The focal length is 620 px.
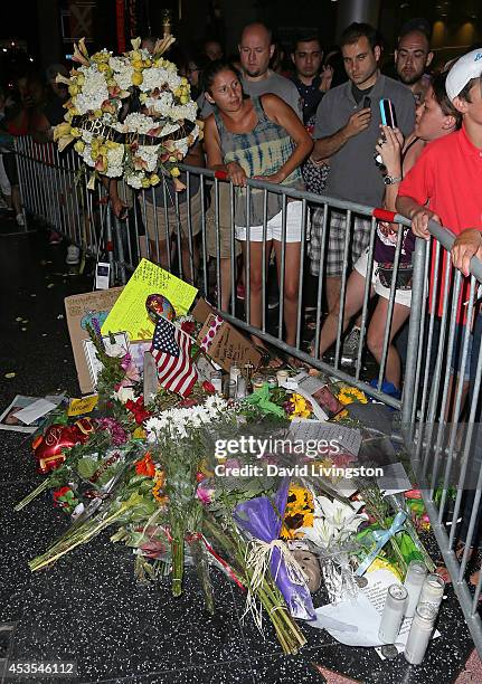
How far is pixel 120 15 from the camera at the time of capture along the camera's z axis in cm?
971

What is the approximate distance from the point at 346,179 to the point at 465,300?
1.77 meters

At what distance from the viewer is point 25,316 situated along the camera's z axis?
5617 millimetres

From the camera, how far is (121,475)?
296 centimetres

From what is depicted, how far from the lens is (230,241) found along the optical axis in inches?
165

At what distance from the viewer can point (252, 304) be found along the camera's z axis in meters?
4.56

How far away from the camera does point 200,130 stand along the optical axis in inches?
172

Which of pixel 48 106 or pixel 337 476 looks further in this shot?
pixel 48 106

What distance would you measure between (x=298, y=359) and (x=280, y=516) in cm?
183

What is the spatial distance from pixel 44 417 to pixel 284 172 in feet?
7.32

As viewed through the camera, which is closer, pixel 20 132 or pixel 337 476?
pixel 337 476

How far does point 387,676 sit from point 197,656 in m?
0.71

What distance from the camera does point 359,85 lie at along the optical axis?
4.20 m

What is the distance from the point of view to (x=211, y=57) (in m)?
7.12

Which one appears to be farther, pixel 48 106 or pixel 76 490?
pixel 48 106

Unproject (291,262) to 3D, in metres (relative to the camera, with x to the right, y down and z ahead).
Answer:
(0.35, -0.55, 4.31)

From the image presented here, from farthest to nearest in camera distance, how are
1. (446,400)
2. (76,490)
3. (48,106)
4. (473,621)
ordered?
1. (48,106)
2. (76,490)
3. (446,400)
4. (473,621)

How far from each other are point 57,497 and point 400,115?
3141 millimetres

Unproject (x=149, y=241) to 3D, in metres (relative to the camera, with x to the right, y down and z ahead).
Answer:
(-0.75, -0.82, 5.11)

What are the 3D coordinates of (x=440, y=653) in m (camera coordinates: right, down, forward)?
(0.76, 1.19, 2.37)

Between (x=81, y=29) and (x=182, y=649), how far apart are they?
16.5 metres

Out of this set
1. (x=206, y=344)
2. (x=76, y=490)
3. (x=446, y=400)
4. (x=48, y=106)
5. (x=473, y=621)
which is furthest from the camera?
(x=48, y=106)

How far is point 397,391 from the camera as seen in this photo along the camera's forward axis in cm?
348
